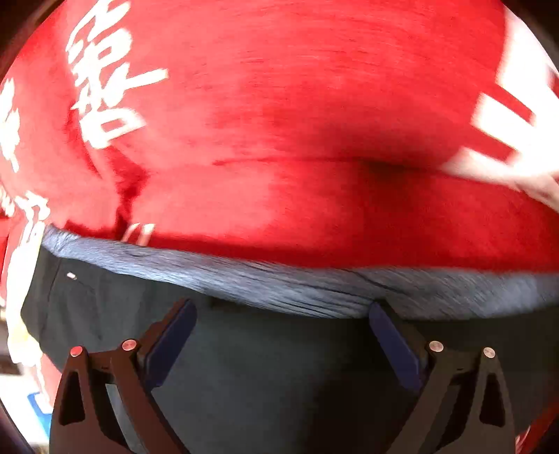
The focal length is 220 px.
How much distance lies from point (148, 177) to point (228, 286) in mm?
144

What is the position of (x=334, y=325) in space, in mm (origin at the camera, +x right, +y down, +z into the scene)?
(37, 63, 143)

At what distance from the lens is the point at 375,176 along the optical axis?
15.3 cm

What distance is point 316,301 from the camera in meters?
0.146

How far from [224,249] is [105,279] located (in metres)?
0.140

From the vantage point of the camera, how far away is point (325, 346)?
138 millimetres

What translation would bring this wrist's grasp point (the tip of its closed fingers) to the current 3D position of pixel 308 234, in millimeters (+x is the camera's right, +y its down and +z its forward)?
(19, -37, 23)

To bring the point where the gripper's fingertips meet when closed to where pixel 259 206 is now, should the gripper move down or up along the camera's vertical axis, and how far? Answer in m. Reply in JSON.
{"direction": "up", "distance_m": 0.059}

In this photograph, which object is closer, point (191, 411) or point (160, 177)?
point (191, 411)

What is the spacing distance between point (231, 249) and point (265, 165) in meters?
0.073

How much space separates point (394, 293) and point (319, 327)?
0.058 meters

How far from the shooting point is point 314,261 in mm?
148

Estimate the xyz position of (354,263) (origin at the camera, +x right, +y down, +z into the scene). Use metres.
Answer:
(0.049, 0.018, 0.142)

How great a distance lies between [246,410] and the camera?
0.114 meters

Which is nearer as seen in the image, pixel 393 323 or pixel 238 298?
pixel 393 323

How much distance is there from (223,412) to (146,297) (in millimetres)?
110

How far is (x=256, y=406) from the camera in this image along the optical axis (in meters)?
0.125

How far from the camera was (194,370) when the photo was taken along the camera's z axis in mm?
124

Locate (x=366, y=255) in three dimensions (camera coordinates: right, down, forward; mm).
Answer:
(57, 12, 141)

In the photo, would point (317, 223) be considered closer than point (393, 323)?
No

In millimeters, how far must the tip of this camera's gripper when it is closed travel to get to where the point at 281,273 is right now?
22

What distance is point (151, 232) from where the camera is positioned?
0.185 meters

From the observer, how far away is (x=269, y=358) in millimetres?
140

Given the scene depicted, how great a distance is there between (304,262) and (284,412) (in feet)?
0.378

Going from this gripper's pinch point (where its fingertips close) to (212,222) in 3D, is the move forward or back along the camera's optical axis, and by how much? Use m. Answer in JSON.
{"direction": "forward", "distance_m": 0.042}
